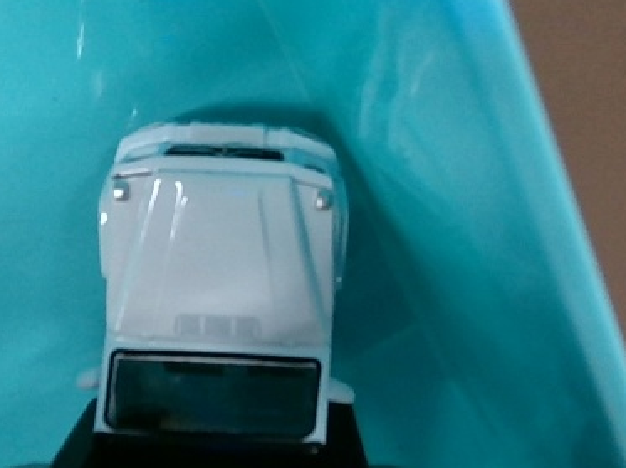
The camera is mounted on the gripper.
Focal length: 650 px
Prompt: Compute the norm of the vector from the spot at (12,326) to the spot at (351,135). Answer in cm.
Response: 10.3 cm

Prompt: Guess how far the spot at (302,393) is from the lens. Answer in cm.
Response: 13.4 cm

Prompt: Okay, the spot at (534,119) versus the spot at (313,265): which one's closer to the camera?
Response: the spot at (313,265)

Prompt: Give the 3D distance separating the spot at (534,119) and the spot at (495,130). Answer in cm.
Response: 1.0 cm

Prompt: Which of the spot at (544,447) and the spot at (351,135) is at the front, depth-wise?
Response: the spot at (351,135)

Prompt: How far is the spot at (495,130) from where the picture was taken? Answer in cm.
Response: 16.7 cm

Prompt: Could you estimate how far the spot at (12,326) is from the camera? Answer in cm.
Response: 16.9 cm

